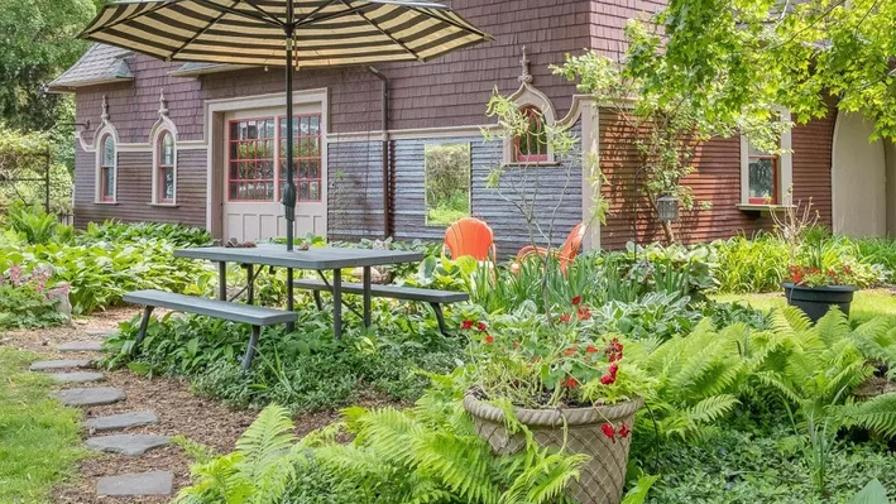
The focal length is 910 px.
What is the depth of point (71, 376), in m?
5.887
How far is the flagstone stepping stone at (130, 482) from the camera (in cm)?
386.7
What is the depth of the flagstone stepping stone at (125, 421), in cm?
490.2
